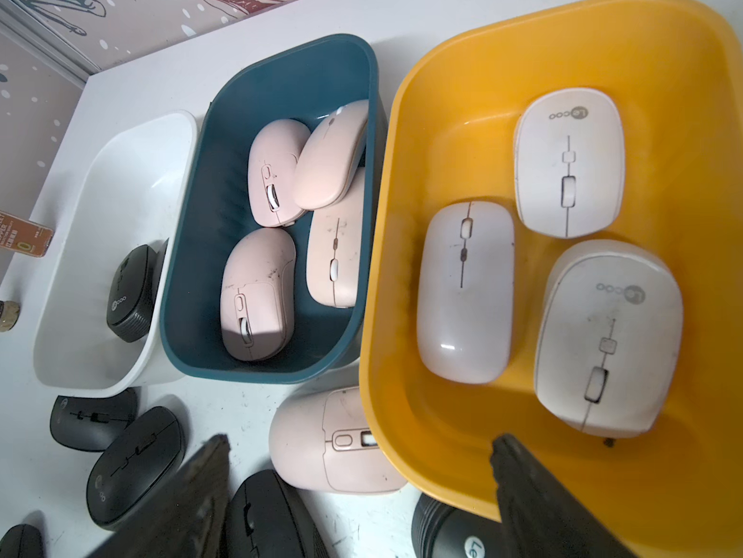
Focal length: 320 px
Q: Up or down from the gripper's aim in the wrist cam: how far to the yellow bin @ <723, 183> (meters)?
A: up 0.055 m
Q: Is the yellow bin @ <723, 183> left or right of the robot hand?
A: right
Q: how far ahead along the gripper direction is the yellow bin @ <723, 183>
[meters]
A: 0.084 m
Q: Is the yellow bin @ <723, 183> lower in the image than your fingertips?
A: no
